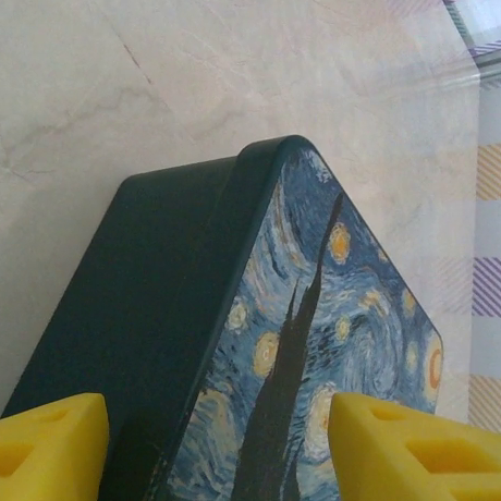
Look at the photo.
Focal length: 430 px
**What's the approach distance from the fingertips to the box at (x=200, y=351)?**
5 millimeters

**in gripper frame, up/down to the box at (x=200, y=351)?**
13 millimeters up

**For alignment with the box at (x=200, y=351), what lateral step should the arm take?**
4 millimeters to the left

